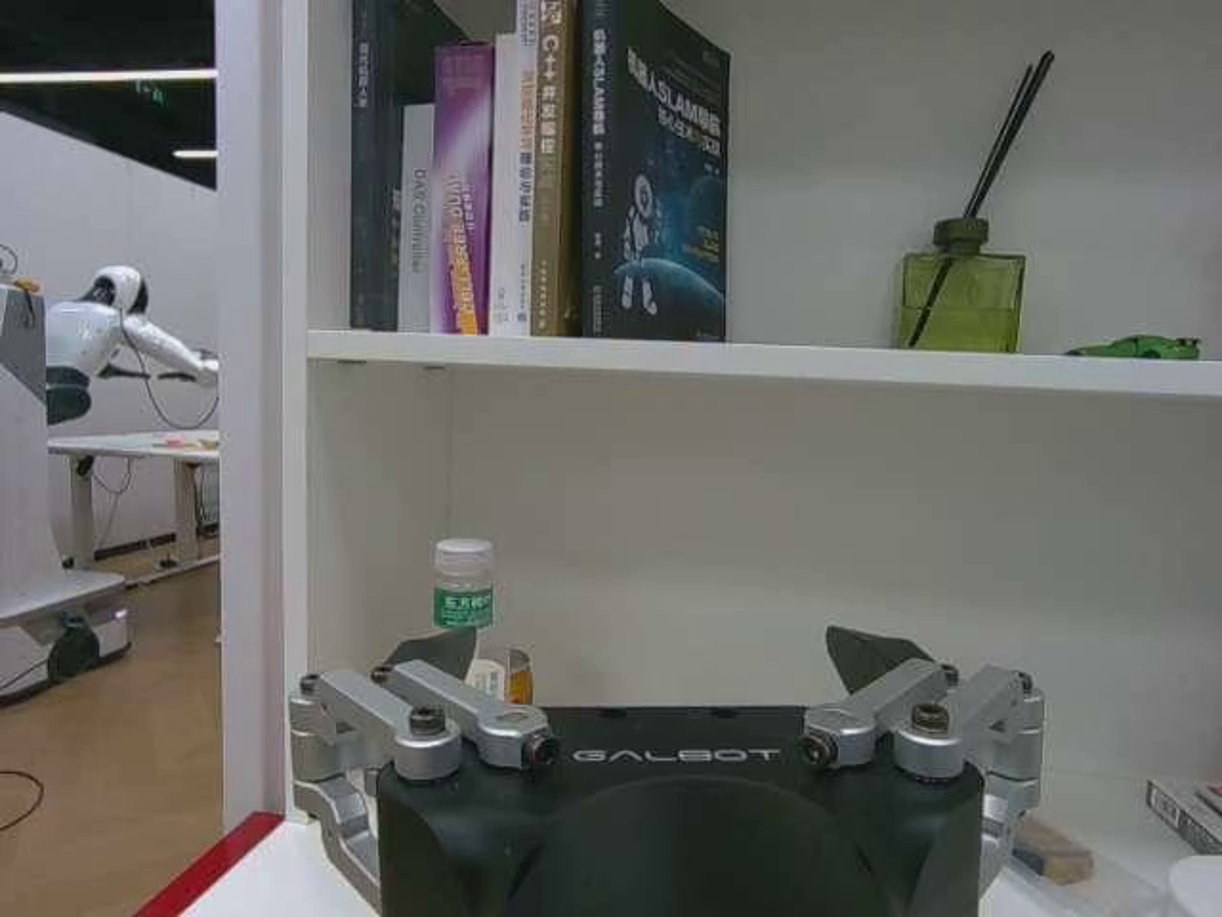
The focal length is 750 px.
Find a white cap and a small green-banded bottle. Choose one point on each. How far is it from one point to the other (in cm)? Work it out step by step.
White cap: pixel (468, 558), depth ≈ 50.2 cm
Small green-banded bottle: pixel (974, 314), depth ≈ 59.3 cm
Gap across the image ≈ 42.4 cm
Depth gap = 59.3 − 50.2 = 9.1 cm
Straight-line distance = √(gap across the image² + depth gap²) = √(42.4² + 9.1²) = 43.4 cm
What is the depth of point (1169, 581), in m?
0.619
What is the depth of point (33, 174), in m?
3.616
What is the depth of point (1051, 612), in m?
0.639
